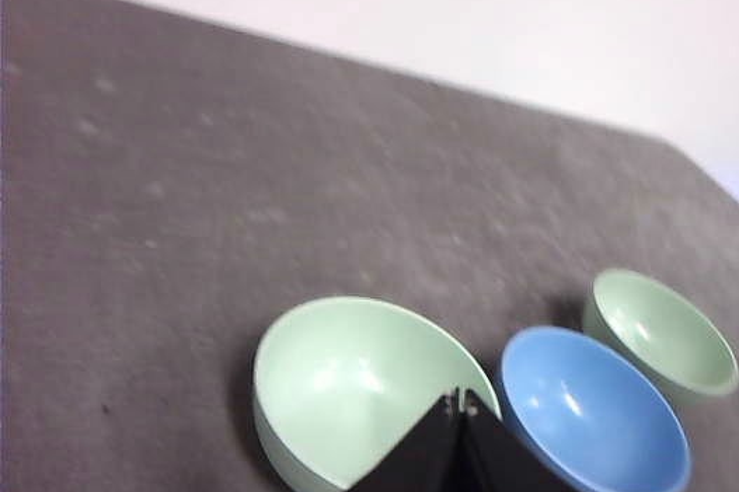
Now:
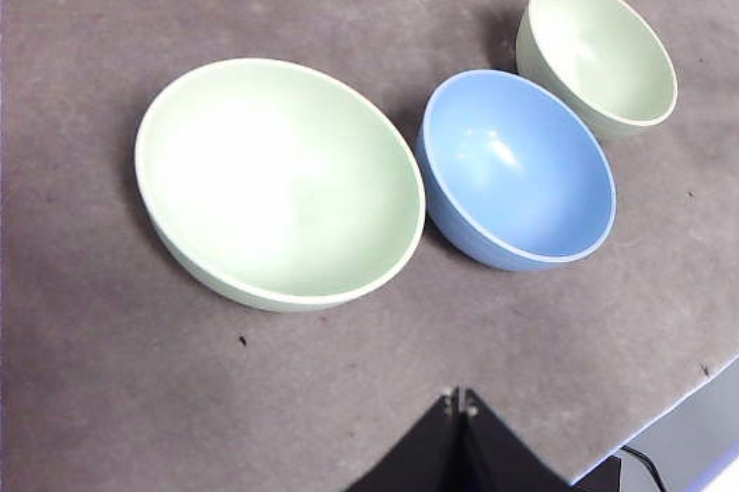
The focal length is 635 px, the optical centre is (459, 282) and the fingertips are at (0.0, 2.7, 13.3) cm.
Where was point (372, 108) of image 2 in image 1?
[455, 343]
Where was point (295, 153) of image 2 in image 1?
[381, 380]
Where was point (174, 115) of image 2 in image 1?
[292, 334]
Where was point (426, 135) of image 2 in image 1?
[504, 373]
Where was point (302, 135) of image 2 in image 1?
[390, 365]
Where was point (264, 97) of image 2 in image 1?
[364, 330]
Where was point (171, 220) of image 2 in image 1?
[275, 417]
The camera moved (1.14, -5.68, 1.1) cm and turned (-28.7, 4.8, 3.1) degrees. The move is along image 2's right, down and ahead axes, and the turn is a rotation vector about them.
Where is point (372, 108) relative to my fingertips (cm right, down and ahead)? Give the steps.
In image 1: (455, 343)
Lens distortion: small
Corrected for the turn = (455, 343) rotated by (28.7, -4.8, -3.1) degrees = (392, 11)
Disparity in y = 11 - 108 = -97 px
Pixels from centre = 11 - 282 = -271 px
Depth = (focal length · move down - pixels from centre · move ahead) / disparity = (635 · (-5.68) - (-271) · 1.1) / (-97) = (-3606.8 - (-298.1)) / (-97) = -3308.7 / (-97) = 34.1 cm
Right of the camera = (x - centre x) · depth / focal length = (372 - 459) · 34.1 / 635 = -4.7 cm
Down from the camera = (y - centre y) · depth / focal length = (108 - 282) · 34.1 / 635 = -9.3 cm
Offset = (right, down, depth) - fingertips = (-4.7, -9.3, 34.1) - (0.0, 2.7, 13.3) = (-4.7, -12.0, 20.8) cm
Between the fingers? no
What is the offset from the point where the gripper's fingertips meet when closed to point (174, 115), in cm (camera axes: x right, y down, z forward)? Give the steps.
In image 1: (292, 334)
Lens distortion: small
Corrected for the turn = (292, 334) rotated by (28.7, -4.8, -3.1) degrees = (209, 8)
Disparity in y = 8 - 115 = -107 px
Pixels from centre = 8 - 282 = -274 px
Depth = (focal length · move down - pixels from centre · move ahead) / disparity = (635 · (-5.68) - (-274) · 1.1) / (-107) = (-3606.8 - (-301.4)) / (-107) = -3305.4 / (-107) = 30.9 cm
Right of the camera ≈ -13.7 cm
Down from the camera ≈ -8.1 cm
Offset = (right, down, depth) - fingertips = (-13.7, -8.1, 30.9) - (0.0, 2.7, 13.3) = (-13.7, -10.8, 17.6) cm
Between the fingers? no
